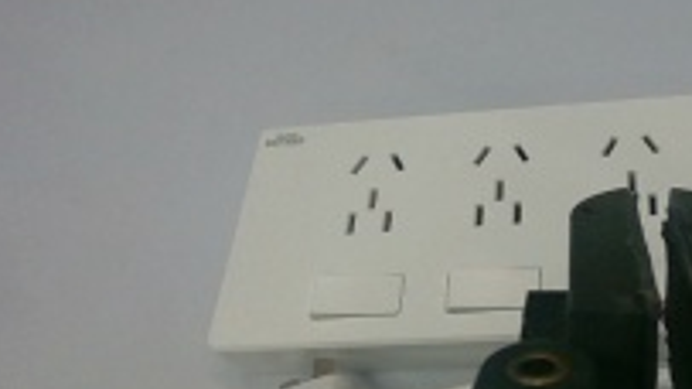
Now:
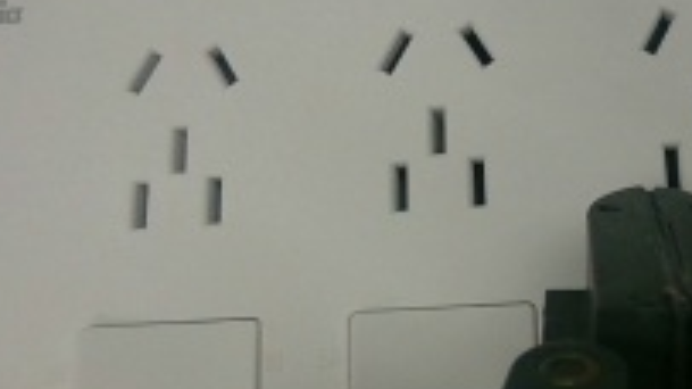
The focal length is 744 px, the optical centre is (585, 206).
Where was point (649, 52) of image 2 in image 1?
[605, 156]
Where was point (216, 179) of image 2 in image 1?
[389, 211]
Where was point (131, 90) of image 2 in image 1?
[352, 172]
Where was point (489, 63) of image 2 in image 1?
[526, 160]
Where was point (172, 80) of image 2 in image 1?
[372, 168]
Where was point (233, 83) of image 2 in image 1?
[402, 169]
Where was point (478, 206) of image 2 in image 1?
[517, 224]
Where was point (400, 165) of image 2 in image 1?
[480, 205]
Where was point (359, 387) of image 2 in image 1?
[452, 304]
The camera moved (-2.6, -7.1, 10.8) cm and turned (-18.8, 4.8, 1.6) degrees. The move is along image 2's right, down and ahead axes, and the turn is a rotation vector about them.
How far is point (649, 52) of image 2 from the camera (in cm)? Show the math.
Same point in image 1: (605, 156)
Lens distortion: small
With the camera's turn undone = (605, 156) rotated by (18.8, -4.8, -1.6) degrees = (536, -104)
Disparity in y = -104 - 52 = -156 px
Pixels from centre = -104 - 206 = -310 px
Depth = (focal length · move down - pixels from centre · move ahead) / disparity = (744 · (-7.1) - (-310) · 10.8) / (-156) = (-5282.4 - (-3348)) / (-156) = -1934.4 / (-156) = 12.4 cm
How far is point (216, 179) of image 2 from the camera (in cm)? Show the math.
Same point in image 1: (389, 211)
Lens distortion: small
With the camera's turn undone = (389, 211) rotated by (18.8, -4.8, -1.6) degrees = (304, -38)
Disparity in y = -38 - 179 = -217 px
Pixels from centre = -38 - 206 = -244 px
Depth = (focal length · move down - pixels from centre · move ahead) / disparity = (744 · (-7.1) - (-244) · 10.8) / (-217) = (-5282.4 - (-2635.2)) / (-217) = -2647.2 / (-217) = 12.2 cm
